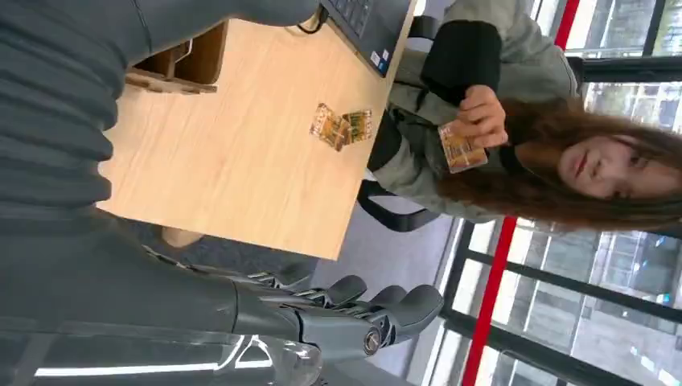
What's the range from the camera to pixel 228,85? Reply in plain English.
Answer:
0.413 metres from the camera.
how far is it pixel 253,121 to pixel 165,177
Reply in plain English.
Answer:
Somewhere around 0.134 metres.
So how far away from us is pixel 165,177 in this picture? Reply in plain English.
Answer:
0.375 metres.
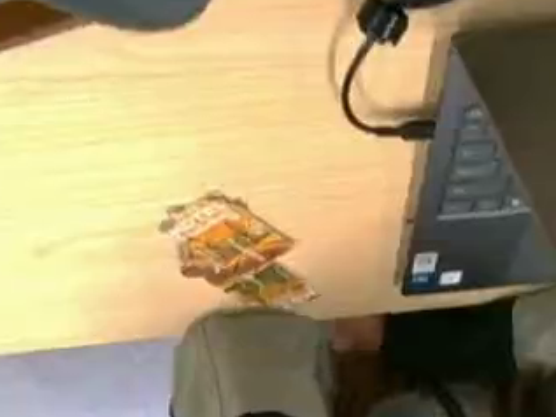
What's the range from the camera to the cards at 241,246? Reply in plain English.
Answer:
0.555 metres from the camera.
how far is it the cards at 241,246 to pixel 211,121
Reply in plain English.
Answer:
Somewhere around 0.131 metres.
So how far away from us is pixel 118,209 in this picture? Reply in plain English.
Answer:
0.505 metres.
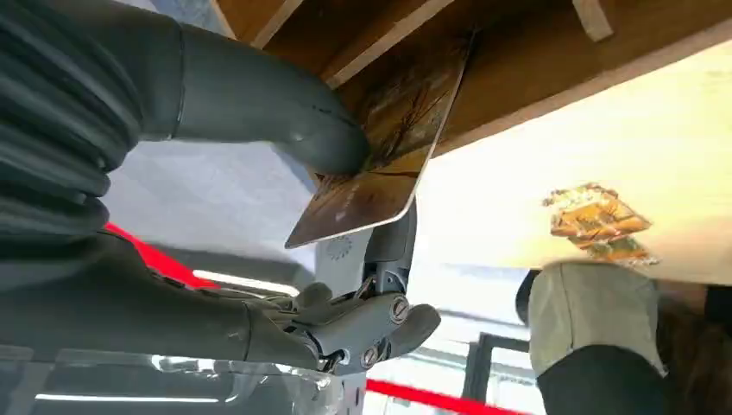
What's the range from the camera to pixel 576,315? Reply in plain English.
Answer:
0.400 metres from the camera.
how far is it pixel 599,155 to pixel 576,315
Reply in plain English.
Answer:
Somewhere around 0.192 metres.
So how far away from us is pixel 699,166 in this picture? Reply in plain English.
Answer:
0.280 metres.
